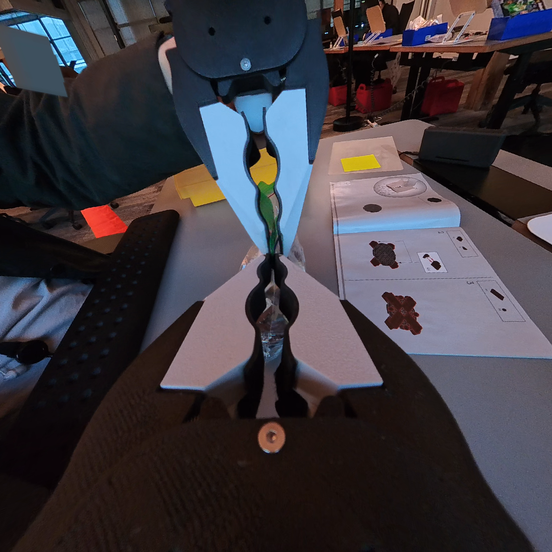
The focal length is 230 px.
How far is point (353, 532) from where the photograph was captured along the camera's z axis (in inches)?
1.51

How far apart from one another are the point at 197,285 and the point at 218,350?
276 millimetres

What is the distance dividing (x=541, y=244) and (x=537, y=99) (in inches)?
123.39

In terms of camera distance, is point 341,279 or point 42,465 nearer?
point 42,465

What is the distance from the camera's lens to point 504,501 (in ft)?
0.482

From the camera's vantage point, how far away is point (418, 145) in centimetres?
55.2

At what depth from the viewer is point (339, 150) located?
2.016 feet

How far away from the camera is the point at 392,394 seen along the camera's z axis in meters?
0.062

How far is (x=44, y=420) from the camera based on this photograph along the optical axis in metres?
0.208

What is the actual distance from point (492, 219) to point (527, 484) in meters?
0.320

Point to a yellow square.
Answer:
[360, 162]

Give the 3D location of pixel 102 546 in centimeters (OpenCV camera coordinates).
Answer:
(-2.8, 4.4, 3.7)

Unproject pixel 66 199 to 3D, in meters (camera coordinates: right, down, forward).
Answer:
(-0.294, -0.107, 0.325)

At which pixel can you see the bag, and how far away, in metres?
(273,325), 0.174 metres

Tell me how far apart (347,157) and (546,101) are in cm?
297.8

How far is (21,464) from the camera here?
0.186 meters

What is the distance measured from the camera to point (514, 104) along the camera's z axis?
2.181 meters

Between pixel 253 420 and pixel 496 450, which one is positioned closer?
pixel 253 420

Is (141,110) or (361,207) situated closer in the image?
(141,110)
